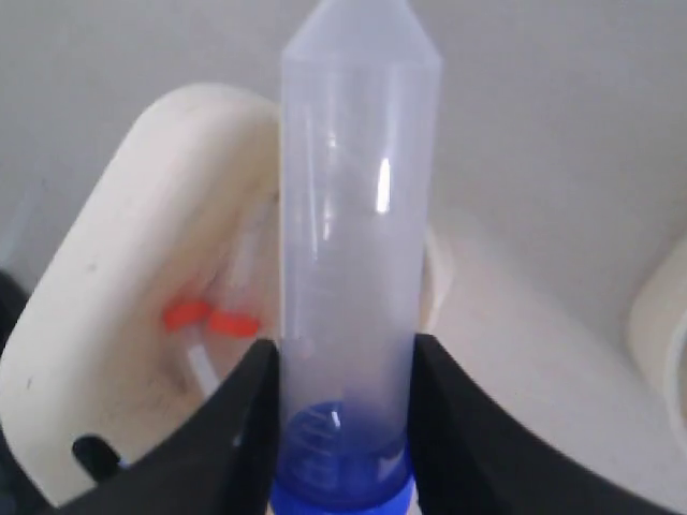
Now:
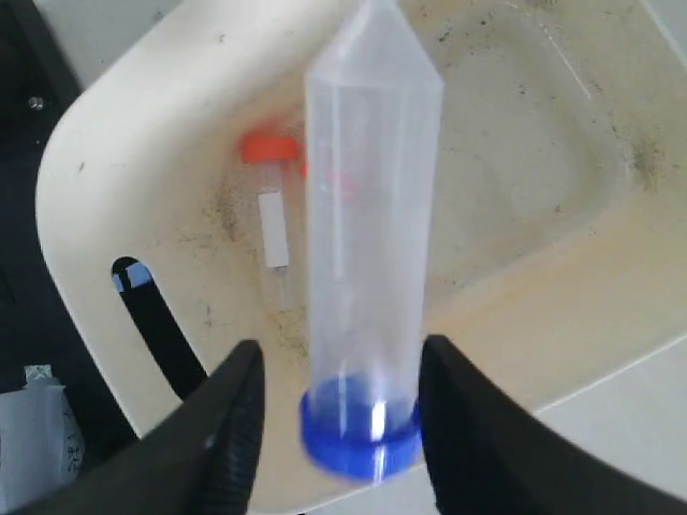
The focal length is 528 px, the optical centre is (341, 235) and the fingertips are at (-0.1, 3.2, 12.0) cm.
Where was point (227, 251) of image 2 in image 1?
[180, 405]
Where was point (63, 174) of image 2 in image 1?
[16, 393]
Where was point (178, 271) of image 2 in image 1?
[133, 434]
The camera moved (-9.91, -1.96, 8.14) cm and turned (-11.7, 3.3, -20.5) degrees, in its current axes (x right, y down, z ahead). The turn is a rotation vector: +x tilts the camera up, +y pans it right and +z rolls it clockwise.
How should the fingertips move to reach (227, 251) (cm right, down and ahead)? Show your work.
In image 1: (180, 405)
Lens distortion: small
With the camera's turn undone = (180, 405) rotated by (11.7, -3.3, 20.5) degrees = (122, 226)
Parallax in x = 122 - 227 = -105 px
Pixels from centre = 122 - 341 = -219 px
Depth = (focal length × move right - pixels from centre × move ahead) / parallax = (528 × (-9.91) - (-219) × 8.14) / (-105) = (-5232.48 - (-1782.66)) / (-105) = -3449.82 / (-105) = 32.9 cm
Right of the camera = (x - centre x) × depth / focal length = (227 - 341) × 32.9 / 528 = -7.1 cm
Down from the camera = (y - centre y) × depth / focal length = (251 - 235) × 32.9 / 528 = 1.0 cm
From the fingertips = (right, down, depth) - fingertips = (-7.1, 1.0, 32.9) - (-0.1, 3.2, 12.0) = (-7.0, -2.2, 20.9) cm
Would the fingertips close on that exact spot? no
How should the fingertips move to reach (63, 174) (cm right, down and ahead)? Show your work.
In image 1: (16, 393)
Lens distortion: small
With the camera's turn undone = (16, 393) rotated by (11.7, -3.3, 20.5) degrees = (-38, 157)
Parallax in x = -38 - 63 = -101 px
Pixels from centre = -38 - 341 = -379 px
Depth = (focal length × move right - pixels from centre × move ahead) / parallax = (528 × (-9.91) - (-379) × 8.14) / (-101) = (-5232.48 - (-3085.06)) / (-101) = -2147.42 / (-101) = 21.3 cm
Right of the camera ≈ -11.1 cm
Down from the camera ≈ -2.4 cm
From the fingertips = (right, down, depth) - fingertips = (-11.1, -2.4, 21.3) - (-0.1, 3.2, 12.0) = (-11.0, -5.6, 9.3) cm
Would the fingertips close on that exact spot? no
